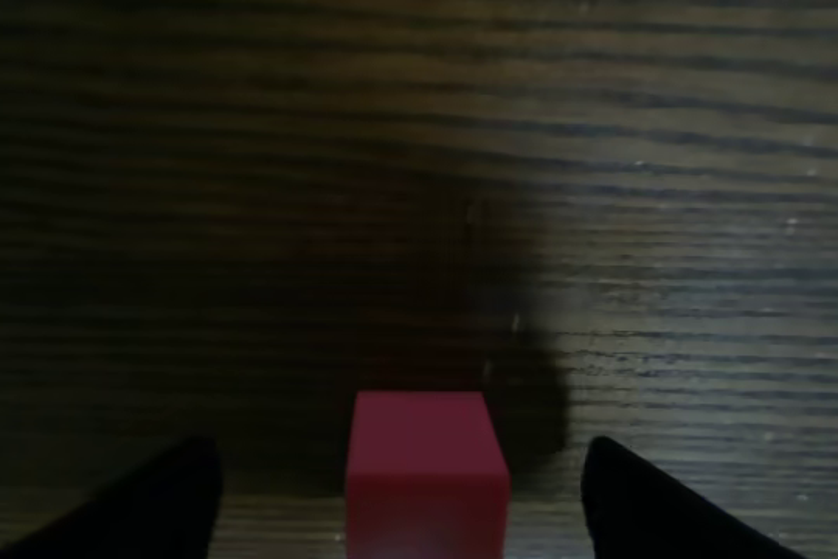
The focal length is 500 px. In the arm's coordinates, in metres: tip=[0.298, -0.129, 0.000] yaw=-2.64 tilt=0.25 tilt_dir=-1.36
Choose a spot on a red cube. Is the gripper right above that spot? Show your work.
Red cube: pixel (429, 475)
Spot straight below the gripper: (396, 467)
Gap right in the picture ≈ 0.005 m
Gap up in the picture ≈ 0.009 m
Picture right, in the arm's axes = (cos(yaw), sin(yaw)) = (cos(-2.64), sin(-2.64)) = (-0.877, -0.481)
Picture up, in the arm's axes = (-sin(yaw), cos(yaw)) = (0.481, -0.877)
Move = gap right × picture right + gap up × picture up = 0.005 × (-0.877, -0.481) + 0.009 × (0.481, -0.877) = (0.000, -0.010) m
Goal = tip + move = (0.298, -0.129) + (0.000, -0.010) = (0.298, -0.139) m
Length of the move = √(0.000² + (-0.010)²) = 0.010 m
Lined up (within 0.02 m)? 0.010 < 0.02, so yes
